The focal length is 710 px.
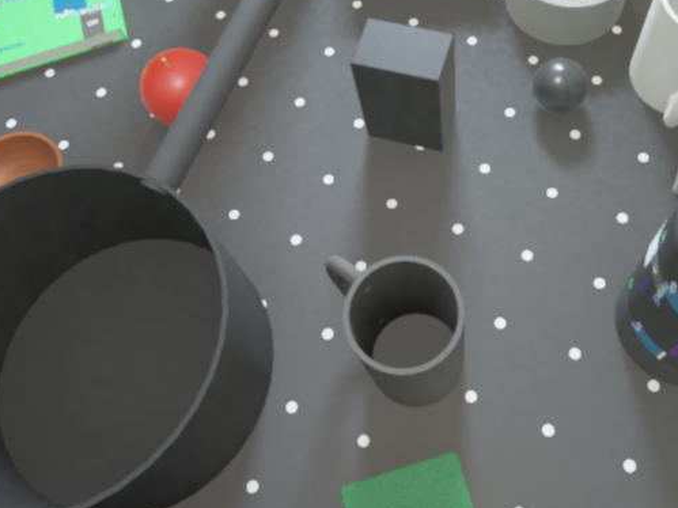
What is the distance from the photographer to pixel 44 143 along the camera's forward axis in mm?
575

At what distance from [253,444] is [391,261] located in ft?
0.57

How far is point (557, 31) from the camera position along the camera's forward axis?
21.28 inches

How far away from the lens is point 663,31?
1.492 ft

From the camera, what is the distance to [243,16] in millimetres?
441

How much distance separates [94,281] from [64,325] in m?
0.04

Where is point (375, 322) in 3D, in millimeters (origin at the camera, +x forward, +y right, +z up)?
(466, 25, -45)

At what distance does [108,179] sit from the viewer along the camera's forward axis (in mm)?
457

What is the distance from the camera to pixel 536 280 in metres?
0.49

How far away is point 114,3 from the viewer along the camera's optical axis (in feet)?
2.04

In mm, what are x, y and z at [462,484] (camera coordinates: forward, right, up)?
(418, 73, -133)

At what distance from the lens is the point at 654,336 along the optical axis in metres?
0.40

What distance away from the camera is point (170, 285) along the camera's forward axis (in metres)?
0.53

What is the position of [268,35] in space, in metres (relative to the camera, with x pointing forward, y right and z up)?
(0.603, -0.060, 0.187)
